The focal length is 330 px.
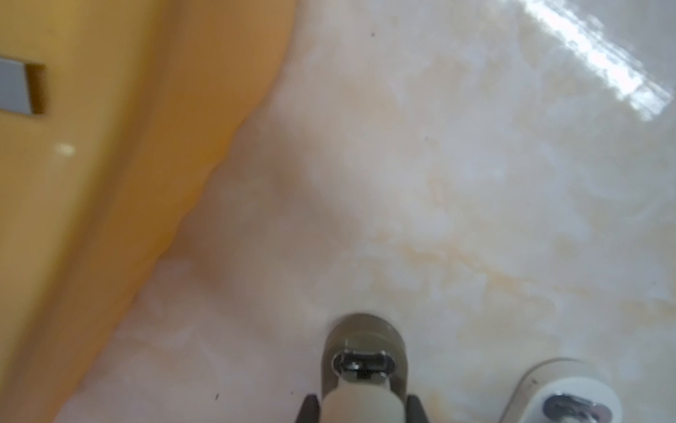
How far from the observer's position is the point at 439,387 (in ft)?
0.35

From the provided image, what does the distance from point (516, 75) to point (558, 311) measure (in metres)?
0.06

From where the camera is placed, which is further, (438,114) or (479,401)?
(479,401)

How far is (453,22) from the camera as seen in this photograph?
0.258 ft

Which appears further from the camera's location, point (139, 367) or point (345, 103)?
point (139, 367)

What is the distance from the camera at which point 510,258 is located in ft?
0.30

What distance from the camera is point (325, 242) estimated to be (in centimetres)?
10.0

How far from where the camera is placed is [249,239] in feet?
0.34

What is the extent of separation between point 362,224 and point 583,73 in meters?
0.07

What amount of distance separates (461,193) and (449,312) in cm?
3.6

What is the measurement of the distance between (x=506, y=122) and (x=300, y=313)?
8.1cm

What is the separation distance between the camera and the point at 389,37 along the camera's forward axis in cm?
8.2

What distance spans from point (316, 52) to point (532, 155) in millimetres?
62

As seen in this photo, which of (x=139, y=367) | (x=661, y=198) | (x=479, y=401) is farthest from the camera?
(x=139, y=367)

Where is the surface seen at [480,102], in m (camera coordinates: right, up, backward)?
(0.037, 0.026, -0.082)

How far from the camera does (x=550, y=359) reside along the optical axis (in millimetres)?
96

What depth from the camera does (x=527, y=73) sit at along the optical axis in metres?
0.08

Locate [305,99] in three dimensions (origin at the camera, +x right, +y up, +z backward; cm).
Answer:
(-0.9, 2.8, -9.1)

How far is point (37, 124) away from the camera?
0.341 feet

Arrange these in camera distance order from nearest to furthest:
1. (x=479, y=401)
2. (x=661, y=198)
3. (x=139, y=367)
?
(x=661, y=198), (x=479, y=401), (x=139, y=367)

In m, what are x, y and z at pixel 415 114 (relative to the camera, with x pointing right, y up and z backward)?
(0.021, 0.024, -0.086)
